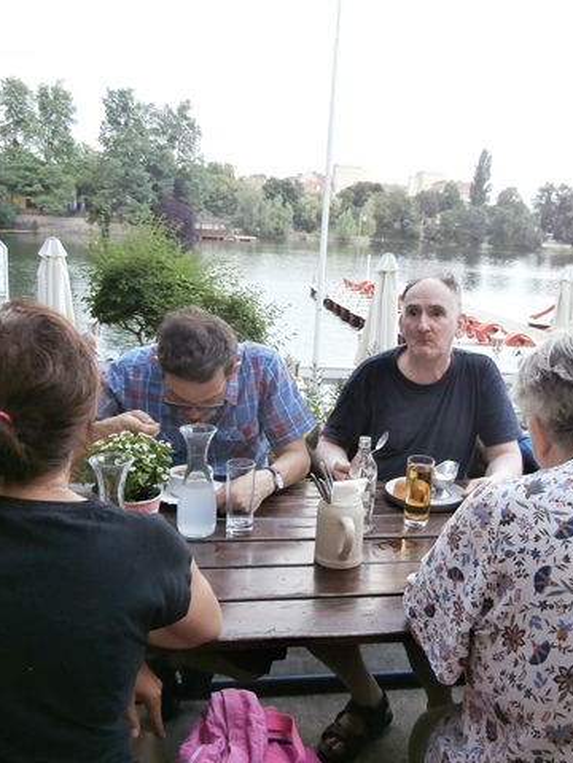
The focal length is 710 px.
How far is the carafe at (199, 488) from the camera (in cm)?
140.2
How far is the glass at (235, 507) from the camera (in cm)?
142.1
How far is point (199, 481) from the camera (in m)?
1.362
